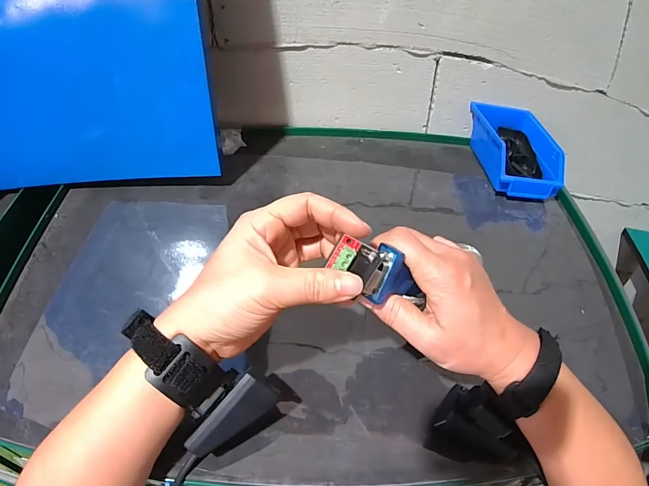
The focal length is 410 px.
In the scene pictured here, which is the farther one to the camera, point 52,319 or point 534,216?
point 534,216

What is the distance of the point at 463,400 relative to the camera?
26.1cm

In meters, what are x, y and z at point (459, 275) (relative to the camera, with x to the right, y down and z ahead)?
(0.085, 0.019, 0.242)

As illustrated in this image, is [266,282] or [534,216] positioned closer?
[266,282]

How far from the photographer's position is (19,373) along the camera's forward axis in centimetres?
27.6

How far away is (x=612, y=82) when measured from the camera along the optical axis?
50.4 cm

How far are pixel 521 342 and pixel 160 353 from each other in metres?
0.227

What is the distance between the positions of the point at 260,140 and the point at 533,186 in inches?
14.88

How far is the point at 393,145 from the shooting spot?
57.3cm

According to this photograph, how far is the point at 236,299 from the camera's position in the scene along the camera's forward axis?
0.708 feet

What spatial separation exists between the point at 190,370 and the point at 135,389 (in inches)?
1.45

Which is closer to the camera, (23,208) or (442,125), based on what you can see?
(23,208)

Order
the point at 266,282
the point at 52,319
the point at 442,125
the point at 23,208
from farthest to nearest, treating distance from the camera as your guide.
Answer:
the point at 442,125
the point at 23,208
the point at 52,319
the point at 266,282

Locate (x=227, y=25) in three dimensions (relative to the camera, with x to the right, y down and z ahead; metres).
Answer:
(-0.114, -0.287, 0.466)

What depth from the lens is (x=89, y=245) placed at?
0.397 m

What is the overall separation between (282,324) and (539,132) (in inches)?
18.32

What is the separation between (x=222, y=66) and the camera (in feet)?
1.674

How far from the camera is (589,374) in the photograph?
1.005 ft

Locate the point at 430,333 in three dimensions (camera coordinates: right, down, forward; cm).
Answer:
(6.8, 5.5, 24.4)

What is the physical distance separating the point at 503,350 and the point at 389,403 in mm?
103

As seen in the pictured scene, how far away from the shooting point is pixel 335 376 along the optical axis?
0.310 metres

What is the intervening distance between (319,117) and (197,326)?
42.2 centimetres

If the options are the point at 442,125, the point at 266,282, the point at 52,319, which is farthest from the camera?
the point at 442,125
